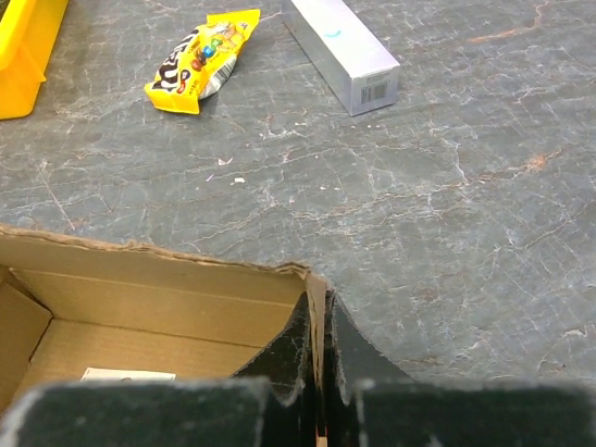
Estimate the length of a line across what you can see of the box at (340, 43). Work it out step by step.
Real size ≈ 5.4 cm
Edges: (314, 63), (365, 27)
Apparent size = √((365 − 314)² + (63 − 27)²) = 62 px
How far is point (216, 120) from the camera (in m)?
0.362
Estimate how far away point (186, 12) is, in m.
0.458
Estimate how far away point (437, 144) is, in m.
0.342
